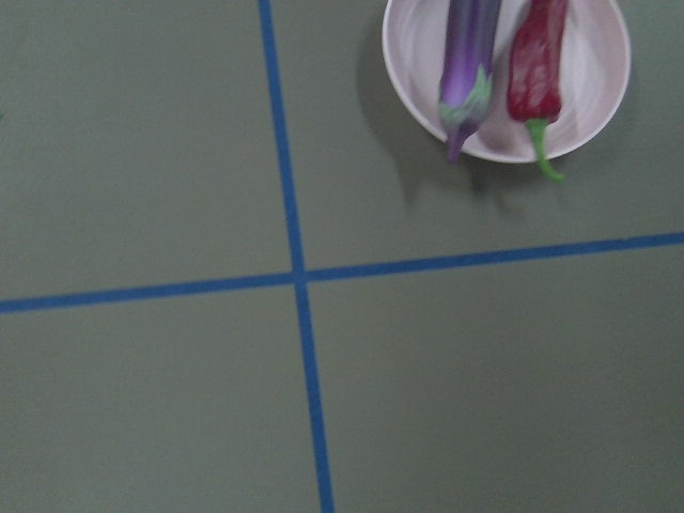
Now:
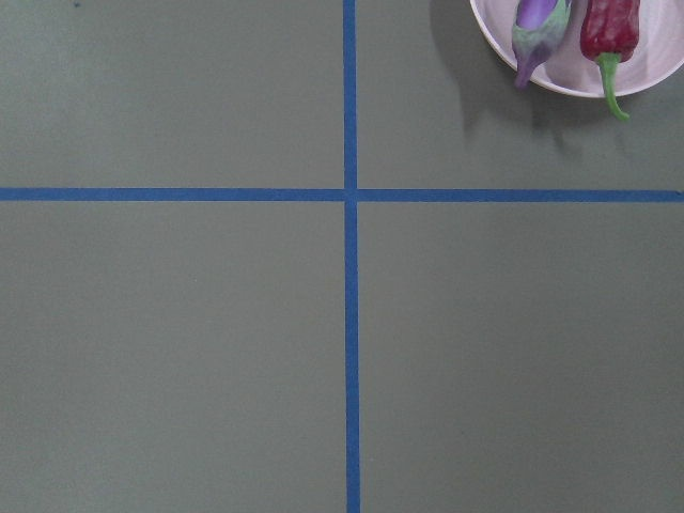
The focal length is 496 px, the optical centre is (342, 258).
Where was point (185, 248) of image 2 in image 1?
[135, 351]
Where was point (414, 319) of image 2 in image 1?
[374, 397]
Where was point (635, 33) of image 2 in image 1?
[557, 98]
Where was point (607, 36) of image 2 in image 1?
[531, 103]
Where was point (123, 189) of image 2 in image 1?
[67, 298]
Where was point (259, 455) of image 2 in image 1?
out of view
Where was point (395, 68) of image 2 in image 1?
[331, 148]
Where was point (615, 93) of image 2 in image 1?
[546, 156]
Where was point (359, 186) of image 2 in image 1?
[307, 267]
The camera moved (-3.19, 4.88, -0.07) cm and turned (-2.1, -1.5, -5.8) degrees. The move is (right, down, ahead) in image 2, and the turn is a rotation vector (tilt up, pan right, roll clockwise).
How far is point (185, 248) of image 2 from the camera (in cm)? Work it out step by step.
In image 1: (135, 351)
Lens distortion: small
Without the rotation = (135, 351) rotated by (2.1, 1.5, 5.8) degrees = (144, 311)
Disparity in y = 311 − 248 = 63 px
Pixels from centre = 311 − 258 = 53 px
Depth = (focal length × move down − pixels from centre × move ahead) / disparity = (496 × 4.88 − 53 × (-0.07)) / 63 = (2420.48 − (-3.71)) / 63 = 2424.19 / 63 = 38.5 cm
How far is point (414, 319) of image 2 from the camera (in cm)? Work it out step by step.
In image 1: (374, 397)
Lens distortion: small
Without the rotation = (374, 397) rotated by (2.1, 1.5, 5.8) degrees = (373, 381)
Disparity in y = 381 − 319 = 62 px
Pixels from centre = 381 − 258 = 123 px
Depth = (focal length × move down − pixels from centre × move ahead) / disparity = (496 × 4.88 − 123 × (-0.07)) / 62 = (2420.48 − (-8.61)) / 62 = 2429.09 / 62 = 39.2 cm
